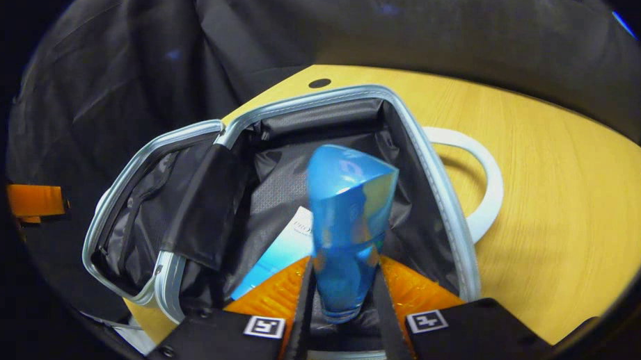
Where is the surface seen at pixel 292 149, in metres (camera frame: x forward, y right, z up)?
(0.304, -0.038, 0.048)

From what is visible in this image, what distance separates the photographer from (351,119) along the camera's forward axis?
0.940ft

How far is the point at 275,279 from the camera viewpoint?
0.111 m

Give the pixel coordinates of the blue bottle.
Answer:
(348, 221)

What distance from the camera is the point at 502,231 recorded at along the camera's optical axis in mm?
171

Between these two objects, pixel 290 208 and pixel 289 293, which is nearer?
pixel 289 293

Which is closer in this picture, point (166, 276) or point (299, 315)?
point (299, 315)

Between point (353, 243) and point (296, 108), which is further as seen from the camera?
point (296, 108)

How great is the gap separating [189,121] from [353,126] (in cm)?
92.8

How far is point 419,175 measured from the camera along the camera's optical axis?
186mm

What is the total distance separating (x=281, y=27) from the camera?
0.527 metres

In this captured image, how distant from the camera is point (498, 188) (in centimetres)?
14.9

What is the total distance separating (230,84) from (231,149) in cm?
84.1

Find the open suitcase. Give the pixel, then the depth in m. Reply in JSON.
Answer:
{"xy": [437, 186], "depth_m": 0.152}

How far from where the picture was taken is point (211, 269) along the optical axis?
17.2 cm

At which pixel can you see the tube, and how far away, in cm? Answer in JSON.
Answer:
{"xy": [277, 256], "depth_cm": 19.6}

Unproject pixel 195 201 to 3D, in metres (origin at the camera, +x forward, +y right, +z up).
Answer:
(0.192, -0.120, -0.026)

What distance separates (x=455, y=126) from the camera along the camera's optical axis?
0.973ft

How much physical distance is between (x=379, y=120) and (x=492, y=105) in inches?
9.92

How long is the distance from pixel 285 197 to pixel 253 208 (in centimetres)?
4.0
